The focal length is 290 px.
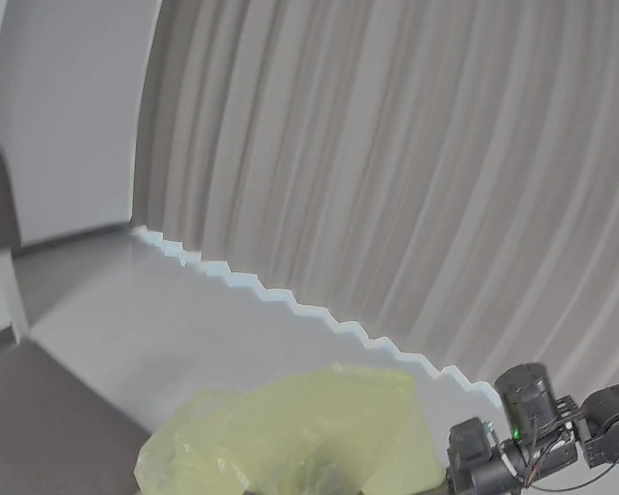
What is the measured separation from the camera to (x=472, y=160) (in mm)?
1124

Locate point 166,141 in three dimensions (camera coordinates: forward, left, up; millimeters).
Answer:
(1722, 892, 699)

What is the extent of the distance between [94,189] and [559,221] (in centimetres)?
249.9

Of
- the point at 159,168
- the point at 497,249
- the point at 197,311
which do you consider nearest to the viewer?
the point at 497,249

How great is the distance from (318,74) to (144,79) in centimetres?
124.5

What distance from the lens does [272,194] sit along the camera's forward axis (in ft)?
5.128

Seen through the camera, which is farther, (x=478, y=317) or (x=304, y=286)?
(x=304, y=286)

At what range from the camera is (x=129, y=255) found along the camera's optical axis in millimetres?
1676

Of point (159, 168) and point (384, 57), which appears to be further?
point (159, 168)

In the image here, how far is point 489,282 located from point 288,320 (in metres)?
0.968

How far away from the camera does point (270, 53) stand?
138.3 cm

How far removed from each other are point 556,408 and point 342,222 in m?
1.263

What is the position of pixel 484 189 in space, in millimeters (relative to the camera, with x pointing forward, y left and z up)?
(1120, -716, 254)

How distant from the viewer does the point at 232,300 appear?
1.514 meters

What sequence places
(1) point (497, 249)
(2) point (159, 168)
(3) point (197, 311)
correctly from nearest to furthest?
(1) point (497, 249) → (3) point (197, 311) → (2) point (159, 168)

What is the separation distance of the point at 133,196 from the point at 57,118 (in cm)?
77.8

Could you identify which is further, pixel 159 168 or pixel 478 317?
pixel 159 168

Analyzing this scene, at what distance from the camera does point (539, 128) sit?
0.982m

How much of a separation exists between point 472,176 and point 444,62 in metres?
0.494

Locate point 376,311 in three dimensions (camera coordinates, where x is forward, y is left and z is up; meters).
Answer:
(1.419, -0.334, -0.311)

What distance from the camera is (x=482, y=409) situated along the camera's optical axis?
112.0 centimetres

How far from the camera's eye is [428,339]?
133.1cm

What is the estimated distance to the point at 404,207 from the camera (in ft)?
4.239
